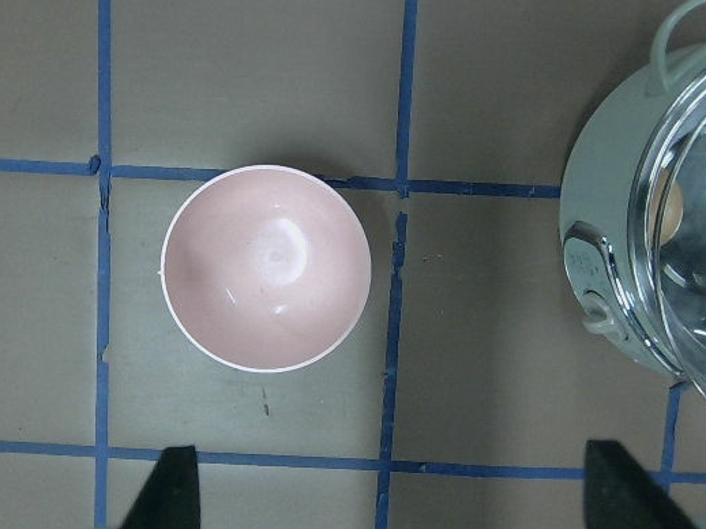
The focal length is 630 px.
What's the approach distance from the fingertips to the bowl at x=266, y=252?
35.1 cm

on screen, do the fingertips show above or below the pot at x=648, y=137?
below

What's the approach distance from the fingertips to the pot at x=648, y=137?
22.9 cm

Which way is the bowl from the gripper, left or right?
left

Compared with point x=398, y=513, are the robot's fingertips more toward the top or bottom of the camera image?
top

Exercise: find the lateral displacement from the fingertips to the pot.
17.4 cm right

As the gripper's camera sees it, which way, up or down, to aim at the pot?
up

